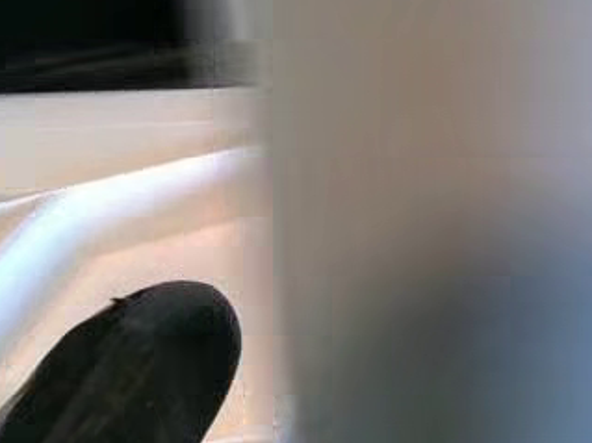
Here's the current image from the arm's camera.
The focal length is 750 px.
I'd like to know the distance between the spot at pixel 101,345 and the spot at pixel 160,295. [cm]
1.6cm

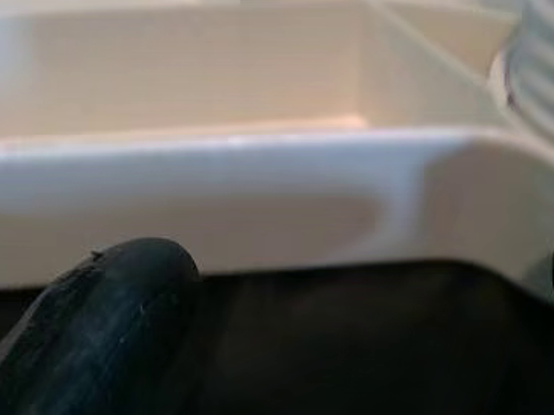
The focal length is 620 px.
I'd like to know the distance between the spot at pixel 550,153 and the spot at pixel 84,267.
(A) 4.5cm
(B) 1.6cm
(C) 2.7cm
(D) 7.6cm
D

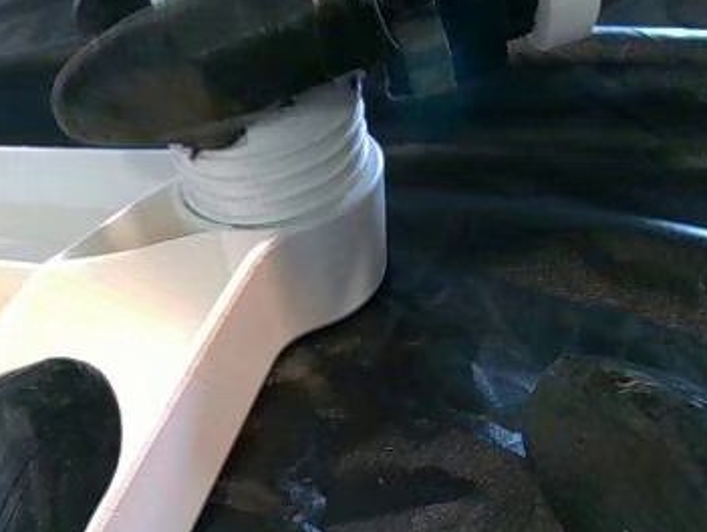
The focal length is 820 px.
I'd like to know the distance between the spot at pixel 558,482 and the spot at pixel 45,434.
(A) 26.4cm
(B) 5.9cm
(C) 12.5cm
B

